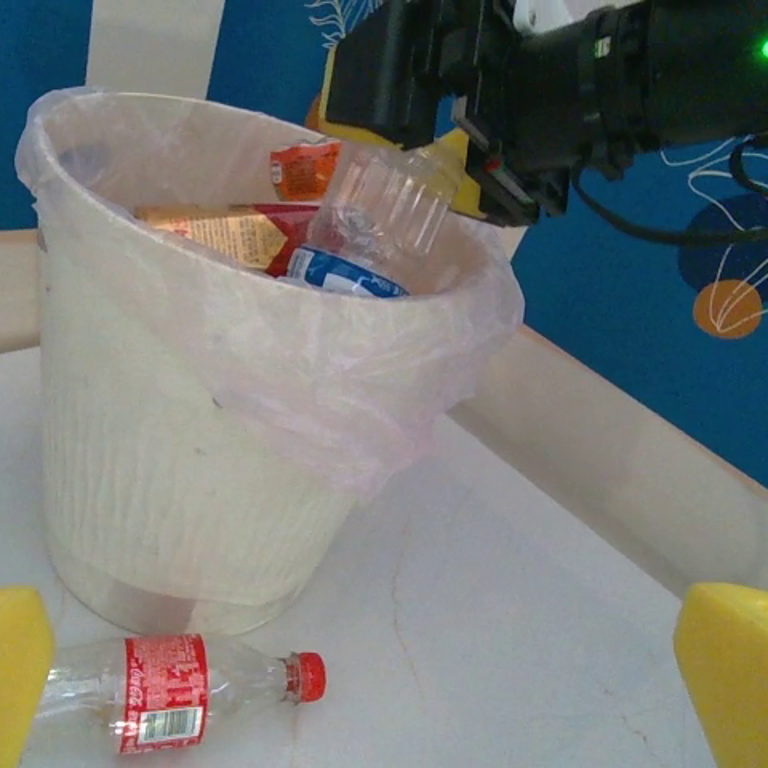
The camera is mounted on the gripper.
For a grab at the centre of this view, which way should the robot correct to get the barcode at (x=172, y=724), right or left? Left
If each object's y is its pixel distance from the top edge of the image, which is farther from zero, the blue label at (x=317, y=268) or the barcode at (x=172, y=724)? The barcode
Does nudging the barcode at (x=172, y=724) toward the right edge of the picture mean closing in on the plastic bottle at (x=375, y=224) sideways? Yes
